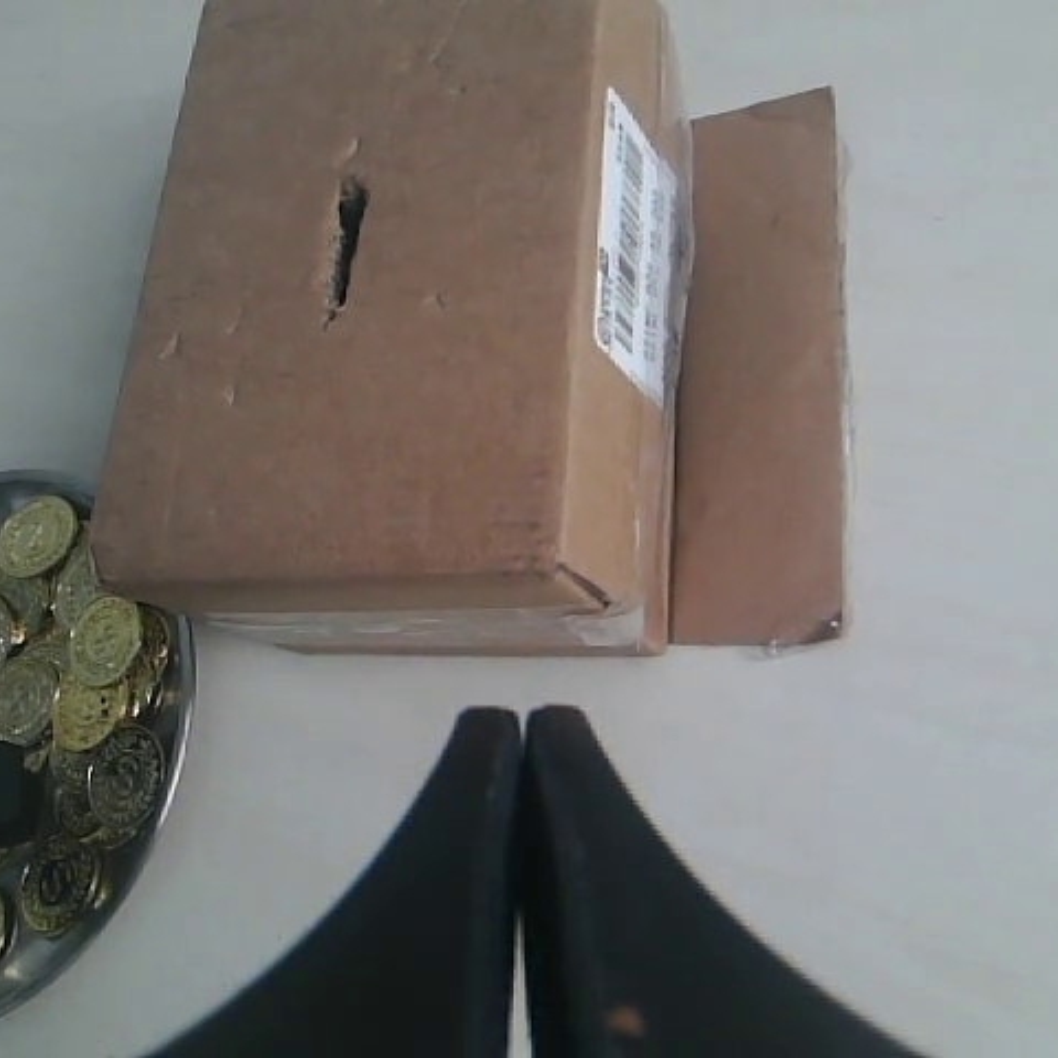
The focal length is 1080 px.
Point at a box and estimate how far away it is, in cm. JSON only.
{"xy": [391, 439], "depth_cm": 26.2}
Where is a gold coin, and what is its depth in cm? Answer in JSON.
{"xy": [38, 534], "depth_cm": 41.6}
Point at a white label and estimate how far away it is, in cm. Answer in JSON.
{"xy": [640, 186], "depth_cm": 29.8}
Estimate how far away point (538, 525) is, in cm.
24.0
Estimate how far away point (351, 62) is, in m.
0.312
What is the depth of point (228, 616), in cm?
30.4
